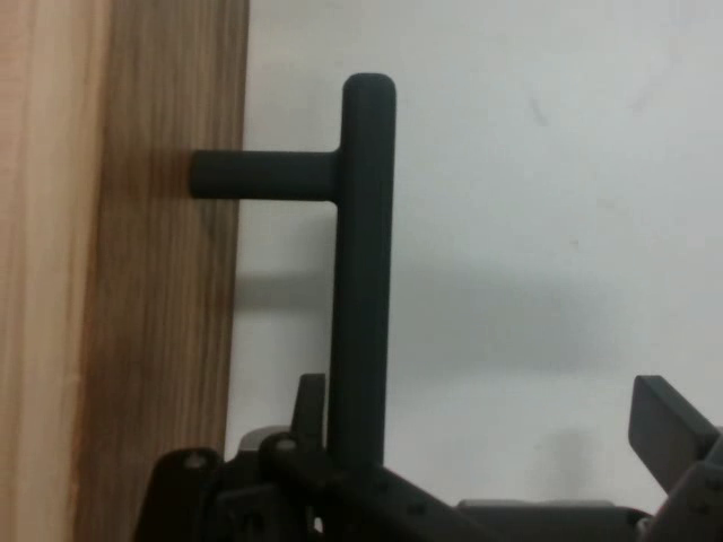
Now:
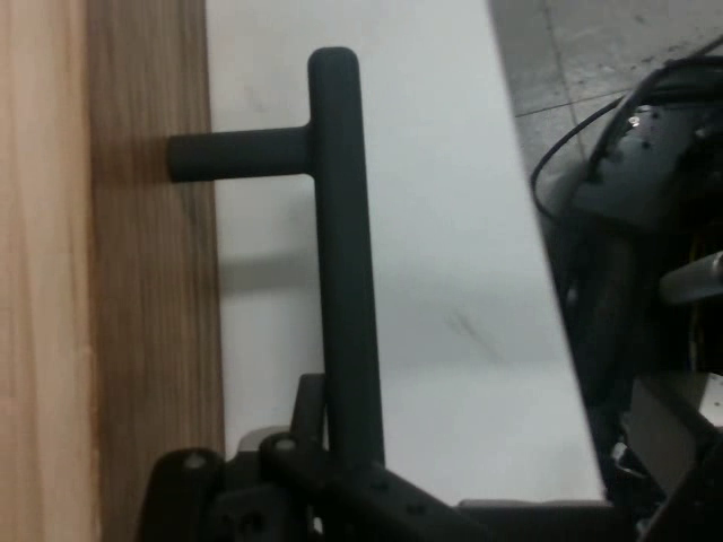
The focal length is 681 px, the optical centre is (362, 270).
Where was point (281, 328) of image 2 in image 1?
[552, 355]
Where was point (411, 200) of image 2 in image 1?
[708, 232]
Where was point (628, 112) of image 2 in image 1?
out of view
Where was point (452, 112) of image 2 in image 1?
out of view
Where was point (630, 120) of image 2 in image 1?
out of view
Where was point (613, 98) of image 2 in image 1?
out of view
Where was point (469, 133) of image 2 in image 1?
out of view
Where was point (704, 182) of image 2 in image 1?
out of view
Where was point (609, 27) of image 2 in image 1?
out of view
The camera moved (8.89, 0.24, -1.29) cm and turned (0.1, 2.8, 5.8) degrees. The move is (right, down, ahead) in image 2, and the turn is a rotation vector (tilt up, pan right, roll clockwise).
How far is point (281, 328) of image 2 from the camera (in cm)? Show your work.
Match in image 1: (552, 355)
Lens distortion: small
With the camera's turn undone = (552, 355) rotated by (-0.1, -2.8, -5.8) degrees = (524, 337)
Shift in x = 524 - 281 = 243 px
Pixels from centre = 524 - 362 = 162 px
Depth = (focal length × move right - pixels from centre × move ahead) / shift = (681 × 8.89 - 162 × (-1.29)) / 243 = (6054.09 - (-208.98)) / 243 = 6263.07 / 243 = 25.8 cm
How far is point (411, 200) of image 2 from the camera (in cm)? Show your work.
Match in image 1: (708, 232)
Lens distortion: small
With the camera's turn undone = (708, 232) rotated by (-0.1, -2.8, -5.8) degrees = (662, 202)
Shift in x = 662 - 411 = 251 px
Pixels from centre = 662 - 362 = 300 px
Depth = (focal length × move right - pixels from centre × move ahead) / shift = (681 × 8.89 - 300 × (-1.29)) / 251 = (6054.09 - (-387)) / 251 = 6441.09 / 251 = 25.7 cm
